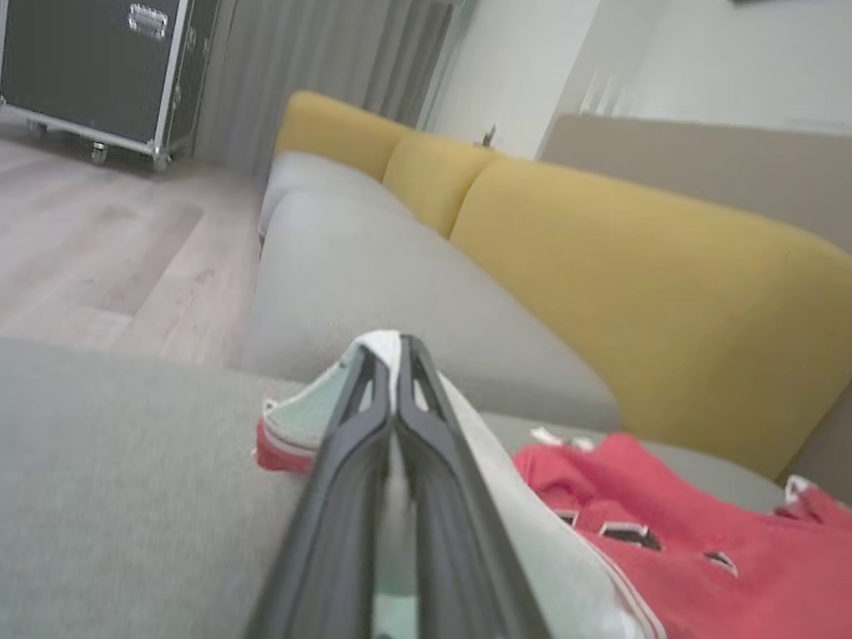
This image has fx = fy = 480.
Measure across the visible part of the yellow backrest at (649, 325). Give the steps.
True size ≈ 41.4 cm
Opposite edges: (622, 416), (688, 199)
Size in pixels = √((688 − 622)² + (416 − 199)²) = 227 px
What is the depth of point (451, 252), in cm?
130.9
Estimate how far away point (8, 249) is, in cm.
121.0
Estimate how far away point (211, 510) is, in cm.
24.7
